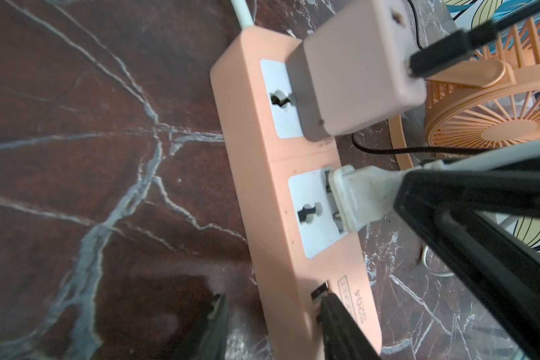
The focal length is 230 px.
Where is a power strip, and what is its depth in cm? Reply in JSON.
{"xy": [306, 255], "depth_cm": 9.5}
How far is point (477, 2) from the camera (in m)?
0.58
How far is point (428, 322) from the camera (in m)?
0.22
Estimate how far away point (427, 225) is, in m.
0.08
